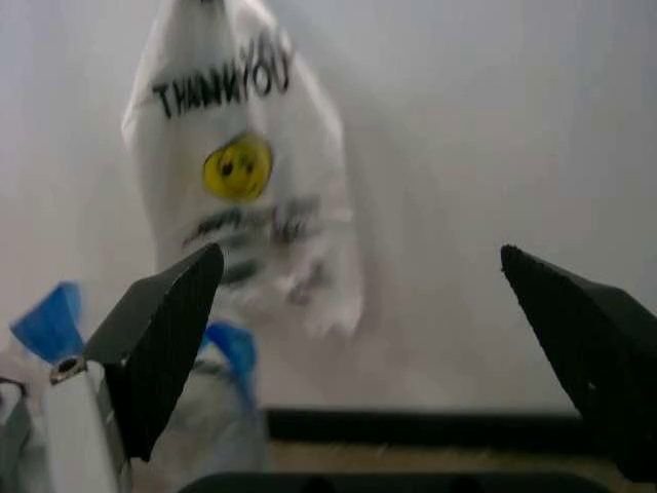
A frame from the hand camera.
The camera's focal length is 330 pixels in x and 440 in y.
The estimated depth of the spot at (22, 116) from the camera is 21.9 in.
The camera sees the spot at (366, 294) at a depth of 18.1 in.
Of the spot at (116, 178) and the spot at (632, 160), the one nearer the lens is the spot at (632, 160).
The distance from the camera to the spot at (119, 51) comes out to 18.5 in.
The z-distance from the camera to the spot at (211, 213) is 18.9 in.
